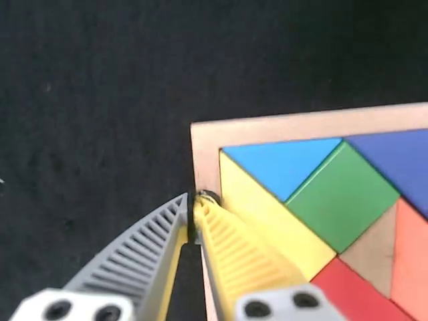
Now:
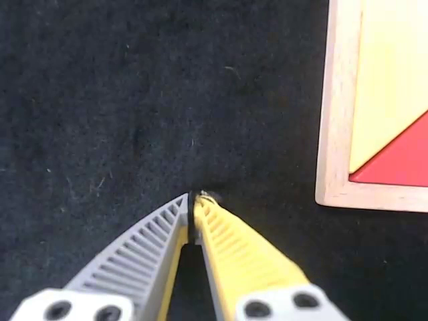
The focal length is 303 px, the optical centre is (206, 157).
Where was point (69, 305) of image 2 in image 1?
on the gripper
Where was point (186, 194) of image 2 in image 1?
on the gripper
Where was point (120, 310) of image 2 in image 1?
on the gripper
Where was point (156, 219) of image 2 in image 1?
on the gripper
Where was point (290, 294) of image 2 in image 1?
on the gripper
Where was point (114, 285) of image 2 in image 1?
on the gripper
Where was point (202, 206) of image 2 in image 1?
on the gripper
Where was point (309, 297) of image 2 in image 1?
on the gripper
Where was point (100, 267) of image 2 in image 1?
on the gripper
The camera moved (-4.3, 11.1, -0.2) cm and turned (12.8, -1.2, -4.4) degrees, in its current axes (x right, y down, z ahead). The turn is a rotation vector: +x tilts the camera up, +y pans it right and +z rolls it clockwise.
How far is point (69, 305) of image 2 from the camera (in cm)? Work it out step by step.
Same point in image 1: it moves with the camera, so can't triangulate
Estimated depth ≈ 7.3 cm
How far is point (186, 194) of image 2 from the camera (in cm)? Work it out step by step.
Same point in image 1: it moves with the camera, so can't triangulate
Estimated depth ≈ 13.7 cm
